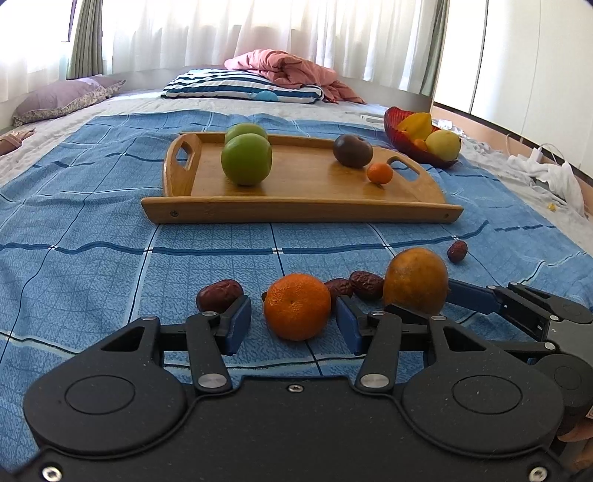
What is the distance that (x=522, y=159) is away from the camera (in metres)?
0.836

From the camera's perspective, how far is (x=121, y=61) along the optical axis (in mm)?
1159

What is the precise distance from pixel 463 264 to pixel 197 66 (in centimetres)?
164.7

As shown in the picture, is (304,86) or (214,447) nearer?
(214,447)

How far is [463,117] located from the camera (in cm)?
128.6

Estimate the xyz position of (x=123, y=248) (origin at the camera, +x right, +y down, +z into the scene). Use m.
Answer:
(-0.141, 0.012, 0.195)

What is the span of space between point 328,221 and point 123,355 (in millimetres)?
234

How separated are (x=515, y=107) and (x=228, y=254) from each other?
1.467m

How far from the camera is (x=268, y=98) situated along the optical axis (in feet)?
3.331

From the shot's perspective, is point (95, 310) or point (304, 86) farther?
point (304, 86)

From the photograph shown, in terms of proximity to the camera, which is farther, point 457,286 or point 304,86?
point 304,86

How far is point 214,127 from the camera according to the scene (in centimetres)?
51.7

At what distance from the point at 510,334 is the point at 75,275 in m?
0.344

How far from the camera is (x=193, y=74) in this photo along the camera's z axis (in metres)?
1.069

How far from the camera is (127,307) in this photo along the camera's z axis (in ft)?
0.486

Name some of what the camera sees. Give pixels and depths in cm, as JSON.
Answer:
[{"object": "wooden tray", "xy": [296, 211], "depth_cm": 26.0}, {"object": "small orange mandarin", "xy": [297, 306], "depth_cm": 14.4}, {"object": "dark plum", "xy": [352, 149], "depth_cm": 39.6}, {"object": "striped pillow", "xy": [241, 86], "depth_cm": 99.6}, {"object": "tiny orange", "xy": [379, 173], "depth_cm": 35.2}, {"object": "red bowl", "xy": [400, 142], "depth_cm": 56.4}]

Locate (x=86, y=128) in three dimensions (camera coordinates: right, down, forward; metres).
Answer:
(-0.442, -0.222, 0.429)

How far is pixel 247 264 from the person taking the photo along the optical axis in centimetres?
20.6
